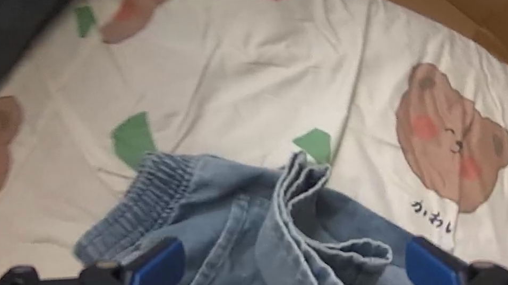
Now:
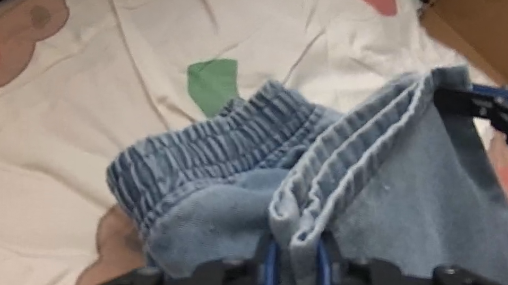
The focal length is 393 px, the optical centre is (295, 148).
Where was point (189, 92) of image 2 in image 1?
[117, 154]
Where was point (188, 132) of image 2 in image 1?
[107, 218]
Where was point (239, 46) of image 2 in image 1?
[146, 95]
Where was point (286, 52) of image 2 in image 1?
[186, 82]
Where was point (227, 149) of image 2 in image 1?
[133, 220]
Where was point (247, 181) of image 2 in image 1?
[148, 242]
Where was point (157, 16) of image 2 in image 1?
[82, 88]
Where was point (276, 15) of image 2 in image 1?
[175, 44]
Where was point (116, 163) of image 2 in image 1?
[76, 250]
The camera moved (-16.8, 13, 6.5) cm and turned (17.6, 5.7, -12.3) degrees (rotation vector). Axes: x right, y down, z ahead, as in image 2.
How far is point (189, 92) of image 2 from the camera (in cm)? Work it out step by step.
In image 1: (117, 154)
Lens distortion: too large to triangulate
Depth by eye ≈ 32.3 cm
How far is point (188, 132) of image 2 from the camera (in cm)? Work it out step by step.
In image 1: (107, 218)
Lens distortion: too large to triangulate
Depth by eye ≈ 22.6 cm
